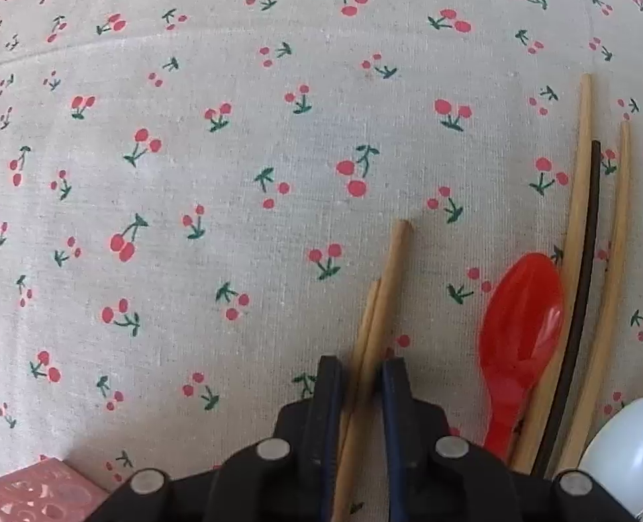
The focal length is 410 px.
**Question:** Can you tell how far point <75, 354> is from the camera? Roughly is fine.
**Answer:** Approx. 0.13 m

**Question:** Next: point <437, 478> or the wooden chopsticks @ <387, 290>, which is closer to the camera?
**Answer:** Point <437, 478>

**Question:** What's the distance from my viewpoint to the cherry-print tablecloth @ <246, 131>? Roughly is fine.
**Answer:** Approx. 0.14 m

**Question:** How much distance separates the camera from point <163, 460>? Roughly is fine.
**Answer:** Approx. 0.13 m

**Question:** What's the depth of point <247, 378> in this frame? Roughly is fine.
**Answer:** Approx. 0.13 m

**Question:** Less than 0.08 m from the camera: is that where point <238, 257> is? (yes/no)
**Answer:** No

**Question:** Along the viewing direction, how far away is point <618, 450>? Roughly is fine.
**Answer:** Approx. 0.10 m

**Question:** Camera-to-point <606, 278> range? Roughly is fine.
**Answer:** Approx. 0.12 m

